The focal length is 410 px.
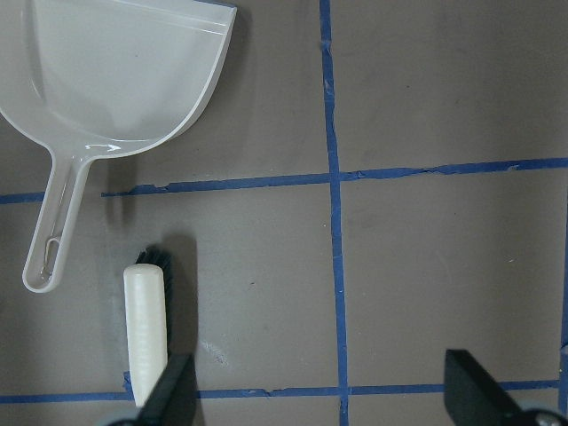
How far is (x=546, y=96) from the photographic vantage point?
400mm

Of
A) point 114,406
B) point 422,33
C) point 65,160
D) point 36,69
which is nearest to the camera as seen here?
point 65,160

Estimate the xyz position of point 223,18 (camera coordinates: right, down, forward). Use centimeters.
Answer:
(-6.1, -19.1, 40.4)

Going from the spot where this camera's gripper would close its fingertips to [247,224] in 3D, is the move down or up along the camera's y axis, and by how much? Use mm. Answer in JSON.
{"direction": "up", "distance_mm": 46}

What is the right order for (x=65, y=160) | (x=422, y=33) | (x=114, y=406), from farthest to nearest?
(x=114, y=406)
(x=422, y=33)
(x=65, y=160)

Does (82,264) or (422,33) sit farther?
(82,264)

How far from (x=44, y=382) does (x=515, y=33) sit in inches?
24.91

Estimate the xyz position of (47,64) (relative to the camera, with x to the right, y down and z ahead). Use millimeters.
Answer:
(-246, -154, 424)

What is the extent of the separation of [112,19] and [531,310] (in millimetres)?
525

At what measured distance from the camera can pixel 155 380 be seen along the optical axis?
1.363 feet

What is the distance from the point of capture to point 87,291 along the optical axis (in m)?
0.46

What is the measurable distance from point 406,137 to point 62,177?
1.080 feet

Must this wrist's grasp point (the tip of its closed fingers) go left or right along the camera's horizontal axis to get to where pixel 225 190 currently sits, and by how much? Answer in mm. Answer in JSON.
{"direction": "left", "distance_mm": 75}

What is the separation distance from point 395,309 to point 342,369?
0.09 metres

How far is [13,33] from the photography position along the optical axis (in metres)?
0.42

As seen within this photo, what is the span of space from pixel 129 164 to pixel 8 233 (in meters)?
0.16

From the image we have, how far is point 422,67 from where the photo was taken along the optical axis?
40.3 centimetres

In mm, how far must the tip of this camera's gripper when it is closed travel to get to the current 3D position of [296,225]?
279

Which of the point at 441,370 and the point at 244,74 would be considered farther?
the point at 441,370

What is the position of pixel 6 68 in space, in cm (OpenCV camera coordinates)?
(-26.9, -13.9, 39.5)

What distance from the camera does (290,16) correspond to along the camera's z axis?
1.322 feet

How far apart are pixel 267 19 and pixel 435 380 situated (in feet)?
1.37

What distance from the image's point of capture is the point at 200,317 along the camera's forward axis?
1.504 feet

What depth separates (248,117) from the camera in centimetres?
42.1

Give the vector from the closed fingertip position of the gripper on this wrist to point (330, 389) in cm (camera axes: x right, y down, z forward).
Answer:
(3.8, 14.0, 30.2)

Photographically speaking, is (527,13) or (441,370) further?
(441,370)

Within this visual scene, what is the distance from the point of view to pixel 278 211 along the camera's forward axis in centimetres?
43.4
